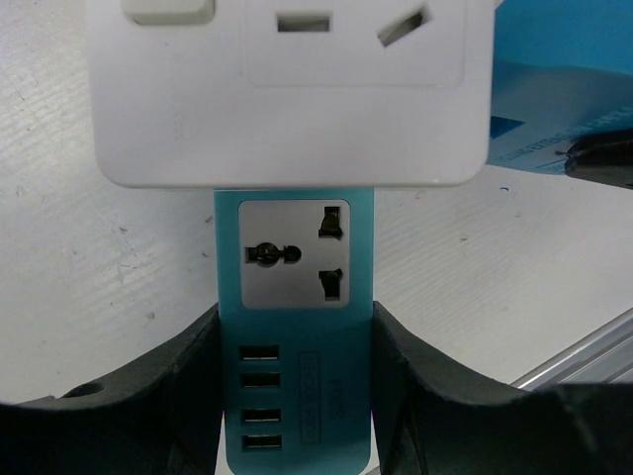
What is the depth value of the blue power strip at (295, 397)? 12.1 centimetres
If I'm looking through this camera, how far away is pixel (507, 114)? 8.2 centimetres
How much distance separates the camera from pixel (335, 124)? 6.9 centimetres
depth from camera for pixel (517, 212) 19.7 centimetres
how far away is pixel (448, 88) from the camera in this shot 6.8 centimetres
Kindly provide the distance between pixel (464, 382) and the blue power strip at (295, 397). 6.2 centimetres
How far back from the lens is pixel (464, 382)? 7.5 centimetres
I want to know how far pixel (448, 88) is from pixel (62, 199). 14.1 centimetres
